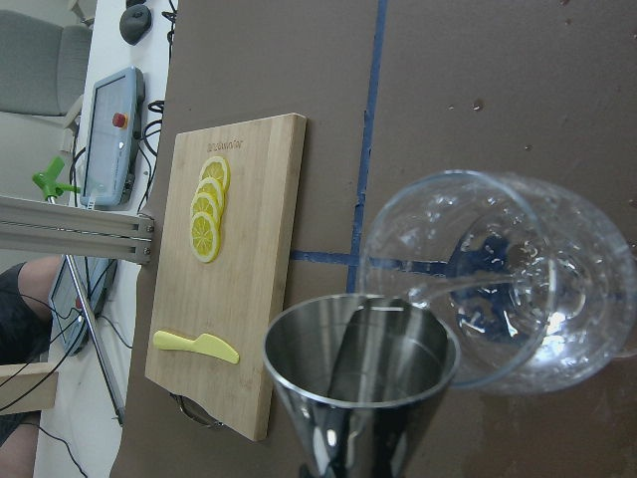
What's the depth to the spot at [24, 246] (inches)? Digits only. 21.8
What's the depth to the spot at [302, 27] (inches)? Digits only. 19.7
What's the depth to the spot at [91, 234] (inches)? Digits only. 24.0
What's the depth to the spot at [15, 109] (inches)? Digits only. 69.0
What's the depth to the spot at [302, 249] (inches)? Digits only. 18.2
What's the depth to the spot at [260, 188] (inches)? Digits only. 19.5
